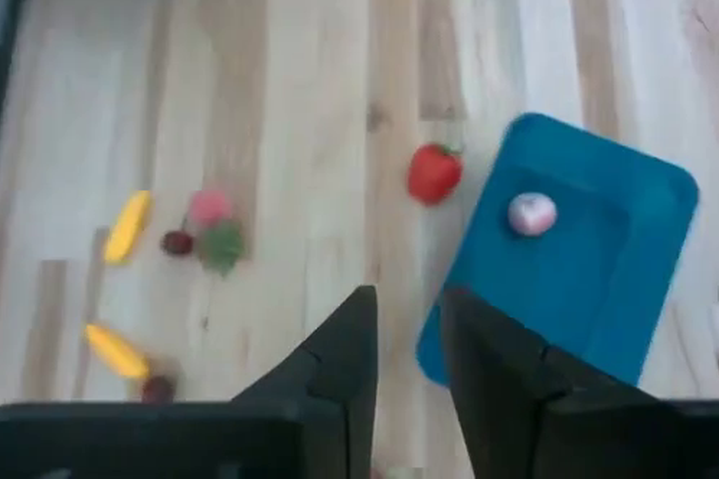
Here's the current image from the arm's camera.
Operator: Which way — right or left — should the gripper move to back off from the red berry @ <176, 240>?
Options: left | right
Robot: right
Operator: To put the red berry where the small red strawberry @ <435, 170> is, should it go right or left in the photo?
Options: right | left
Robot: right
